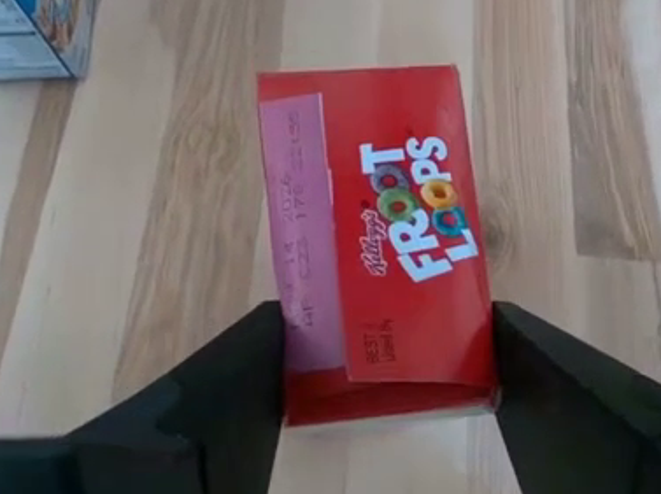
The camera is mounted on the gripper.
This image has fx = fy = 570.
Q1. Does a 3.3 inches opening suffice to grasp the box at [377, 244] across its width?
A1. Yes.

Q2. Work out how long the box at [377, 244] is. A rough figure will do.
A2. Approximately 3 inches.

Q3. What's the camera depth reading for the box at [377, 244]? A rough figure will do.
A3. The box at [377, 244] sits about 4 inches away.

